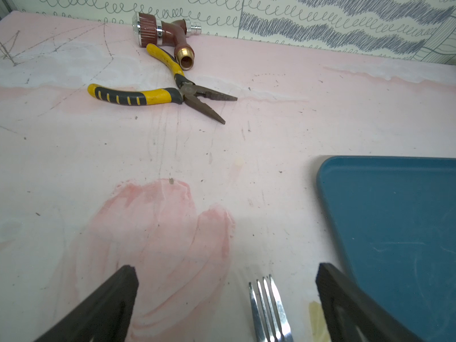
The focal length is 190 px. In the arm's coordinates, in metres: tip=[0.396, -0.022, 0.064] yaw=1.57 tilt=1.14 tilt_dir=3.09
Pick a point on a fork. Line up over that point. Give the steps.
Fork: at (272, 307)
Where the gripper would land: (219, 290)
Error right in the picture ≈ 0.037 m
Error up in the picture ≈ -0.009 m
Picture right, in the arm's axes = (cos(yaw), sin(yaw)) = (cos(1.57), sin(1.57)) = (0.001, 1.000)
Picture up, in the arm's axes = (-sin(yaw), cos(yaw)) = (-1.000, 0.001)
Move = error right × picture right + error up × picture up = 0.037 × (0.001, 1.000) + (-0.009) × (-1.000, 0.001) = (0.009, 0.037) m
Target = tip + move = (0.396, -0.022) + (0.009, 0.037) = (0.405, 0.015) m
Distance to move = √(0.009² + 0.037²) = 0.038 m
Lined up to begin with (within 0.02 m)? 0.038 ≥ 0.02, so no
